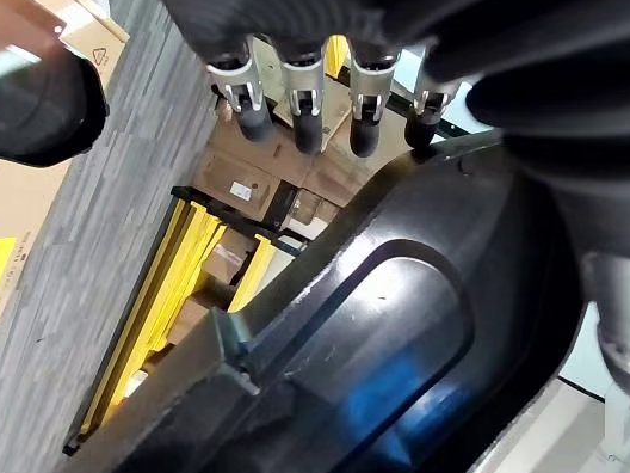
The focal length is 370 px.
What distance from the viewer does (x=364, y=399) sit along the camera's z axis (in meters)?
0.190

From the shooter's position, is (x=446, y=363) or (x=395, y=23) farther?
(x=446, y=363)

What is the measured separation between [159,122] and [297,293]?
161.7cm

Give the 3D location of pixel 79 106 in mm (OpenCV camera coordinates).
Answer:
(-240, -132, 385)

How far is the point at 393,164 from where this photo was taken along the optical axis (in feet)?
0.547

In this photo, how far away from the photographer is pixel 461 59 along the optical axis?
73 millimetres

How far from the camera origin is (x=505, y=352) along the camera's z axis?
0.715ft

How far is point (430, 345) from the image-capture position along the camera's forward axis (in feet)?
0.652

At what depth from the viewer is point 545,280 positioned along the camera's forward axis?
0.213 meters

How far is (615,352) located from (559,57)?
109mm

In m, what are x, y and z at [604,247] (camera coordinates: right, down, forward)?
(0.075, 0.003, 0.096)

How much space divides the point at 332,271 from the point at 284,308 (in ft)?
0.079

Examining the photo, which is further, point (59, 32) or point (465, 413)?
point (59, 32)

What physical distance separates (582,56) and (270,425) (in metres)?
0.165

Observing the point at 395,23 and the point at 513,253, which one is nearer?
the point at 395,23

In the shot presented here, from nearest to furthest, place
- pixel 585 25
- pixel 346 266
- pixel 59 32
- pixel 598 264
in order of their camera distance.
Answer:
pixel 585 25, pixel 598 264, pixel 346 266, pixel 59 32

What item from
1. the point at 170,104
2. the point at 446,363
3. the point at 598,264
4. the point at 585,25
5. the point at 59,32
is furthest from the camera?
the point at 170,104

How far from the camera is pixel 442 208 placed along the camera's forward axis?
176mm

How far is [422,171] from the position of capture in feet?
0.518

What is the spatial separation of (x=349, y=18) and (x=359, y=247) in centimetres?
9.9

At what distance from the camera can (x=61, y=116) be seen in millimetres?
368

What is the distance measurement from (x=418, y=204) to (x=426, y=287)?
1.74 inches

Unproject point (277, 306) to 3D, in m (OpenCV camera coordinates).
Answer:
(-0.014, 0.027, 0.141)
